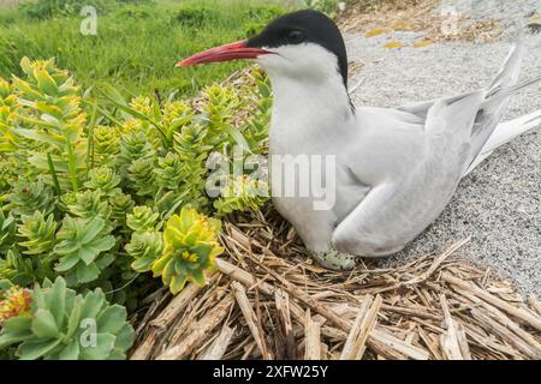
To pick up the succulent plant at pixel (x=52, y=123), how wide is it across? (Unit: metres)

0.037 m

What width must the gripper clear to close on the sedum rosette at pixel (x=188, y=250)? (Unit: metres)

0.026 m

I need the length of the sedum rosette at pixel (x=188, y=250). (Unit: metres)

0.039 m

